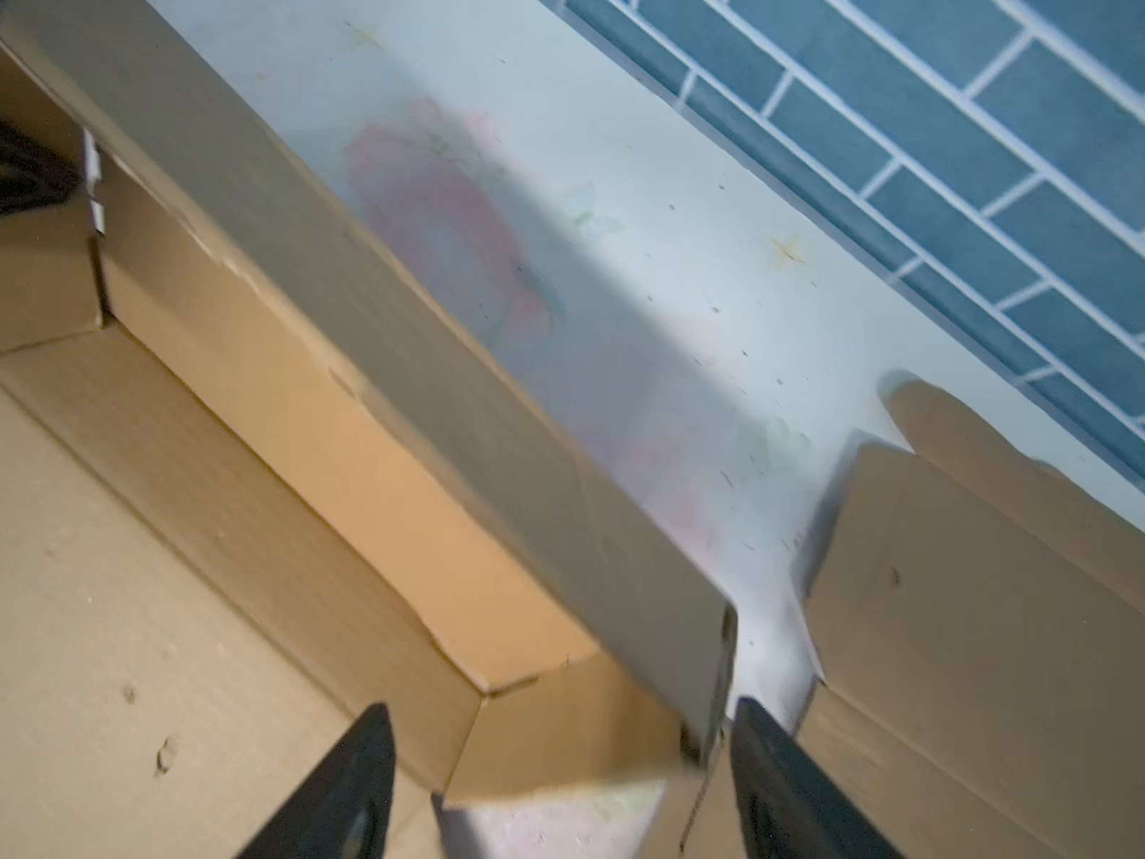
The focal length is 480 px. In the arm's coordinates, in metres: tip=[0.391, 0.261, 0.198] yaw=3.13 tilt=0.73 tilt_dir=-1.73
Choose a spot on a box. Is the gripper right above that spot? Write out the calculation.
Box: at (41, 557)
Where the gripper would land: (504, 633)
Error right in the image ≈ -0.199 m
Error up in the image ≈ 0.037 m
Image right, in the arm's axes = (cos(yaw), sin(yaw)) = (cos(3.13), sin(3.13)) = (-1.000, 0.012)
Image up, in the arm's axes = (-sin(yaw), cos(yaw)) = (-0.012, -1.000)
Move = error right × image right + error up × image up = -0.199 × (-1.000, 0.012) + 0.037 × (-0.012, -1.000) = (0.199, -0.039) m
Goal = tip + move = (0.391, 0.261) + (0.199, -0.039) = (0.590, 0.222) m
Distance to move = √(0.199² + (-0.039)²) = 0.203 m
Lined up (within 0.02 m)? 0.203 ≥ 0.02, so no
